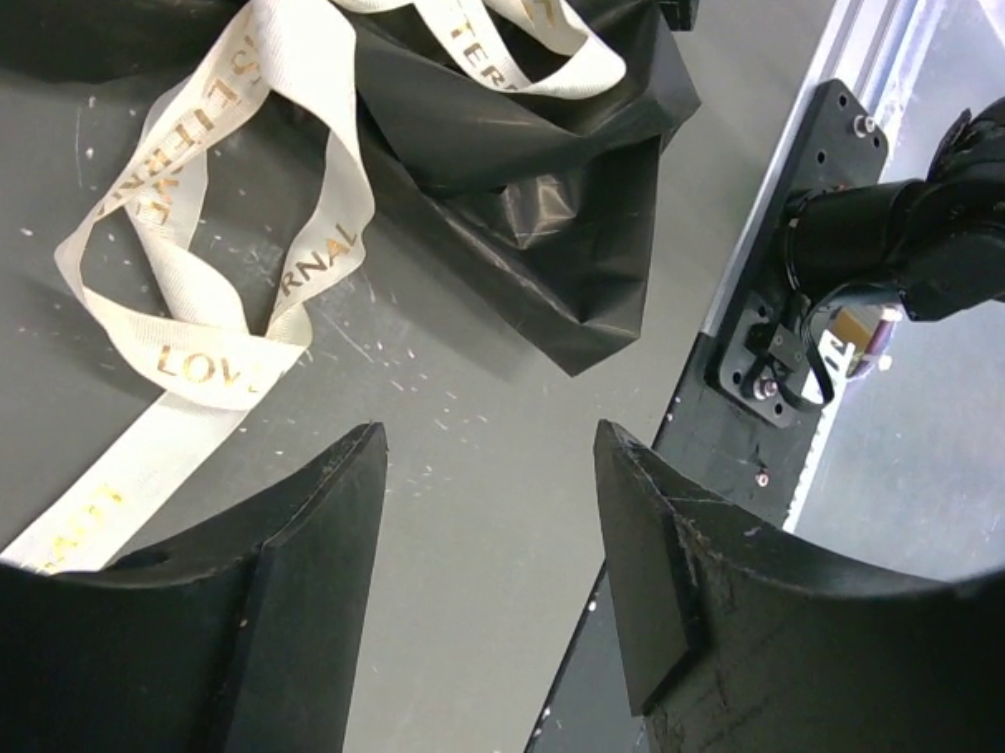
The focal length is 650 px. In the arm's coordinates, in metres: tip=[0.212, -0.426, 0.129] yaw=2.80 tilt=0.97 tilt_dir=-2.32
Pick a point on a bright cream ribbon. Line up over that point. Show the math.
Bright cream ribbon: pixel (285, 45)
Spot straight below the gripper: (344, 404)
Gap right in the image: about -0.038 m
Gap up in the image: about 0.096 m
Image right, in the arm's axes = (cos(yaw), sin(yaw)) = (cos(2.80), sin(2.80)) = (-0.942, 0.335)
Image up, in the arm's axes = (-sin(yaw), cos(yaw)) = (-0.335, -0.942)
Move = gap right * image right + gap up * image up = -0.038 * (-0.942, 0.335) + 0.096 * (-0.335, -0.942) = (0.004, -0.103) m
Target = tip + move = (0.212, -0.426) + (0.004, -0.103) = (0.216, -0.529) m
Length of the move = sqrt(0.004^2 + (-0.103)^2) = 0.103 m
Lined up before the move (within 0.02 m)? 0.103 >= 0.02, so no
